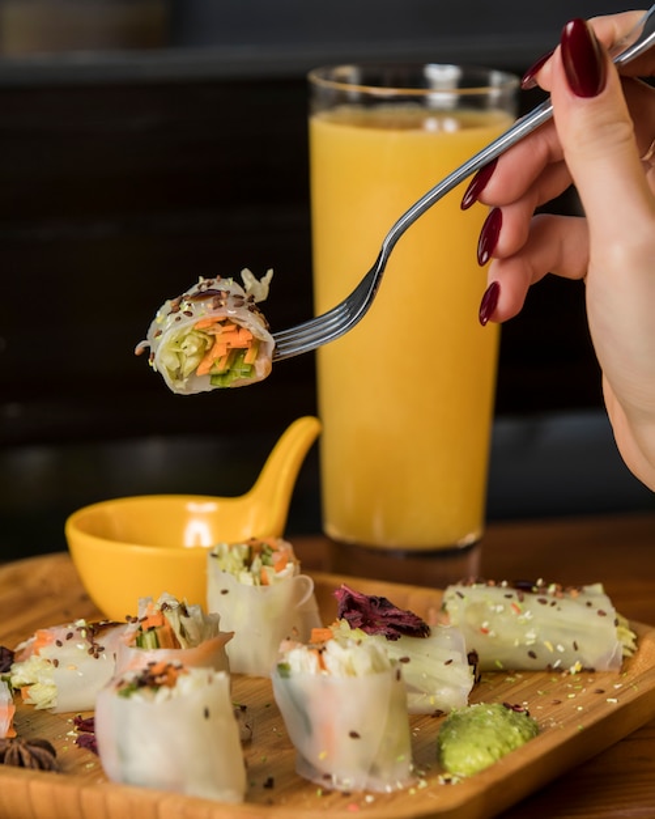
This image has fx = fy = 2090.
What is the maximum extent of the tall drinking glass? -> 0.161 metres
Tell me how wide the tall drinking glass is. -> 0.057 metres
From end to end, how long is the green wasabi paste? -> 0.024 metres
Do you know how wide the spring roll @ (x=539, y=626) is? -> 0.024 metres
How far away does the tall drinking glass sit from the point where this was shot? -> 0.650 metres
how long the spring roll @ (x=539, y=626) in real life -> 0.052 metres
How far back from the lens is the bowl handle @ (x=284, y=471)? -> 0.629 metres
